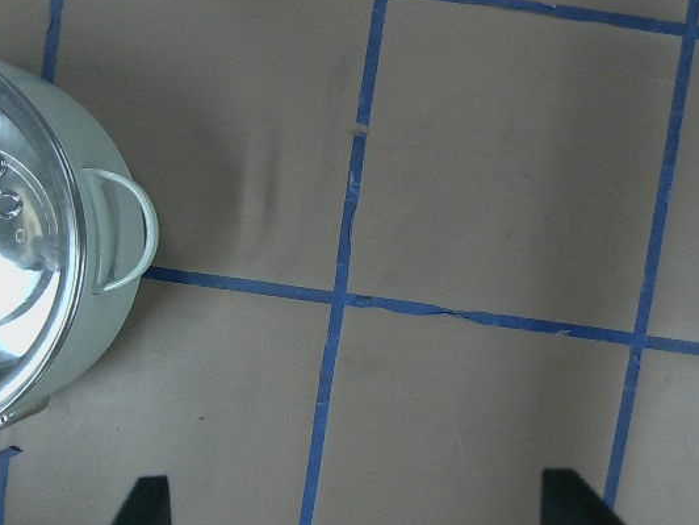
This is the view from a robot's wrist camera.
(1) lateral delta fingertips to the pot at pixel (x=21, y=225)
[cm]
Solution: 21.5 left
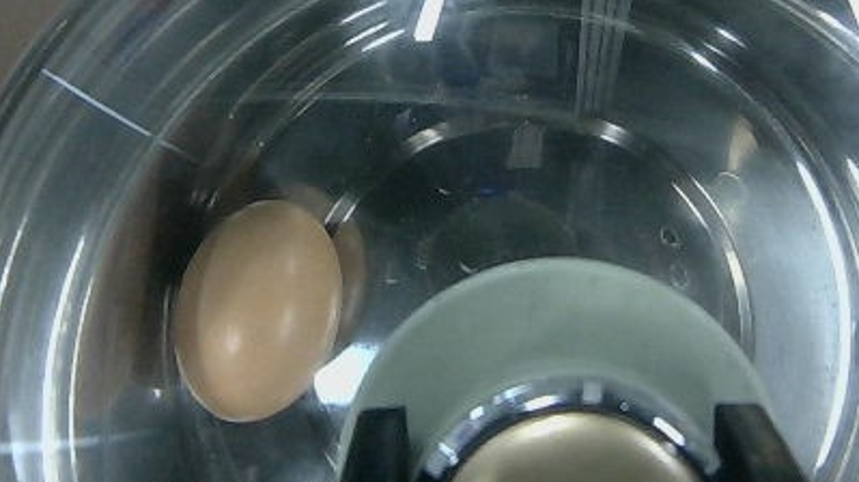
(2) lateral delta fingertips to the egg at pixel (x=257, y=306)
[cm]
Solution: 7.0 left
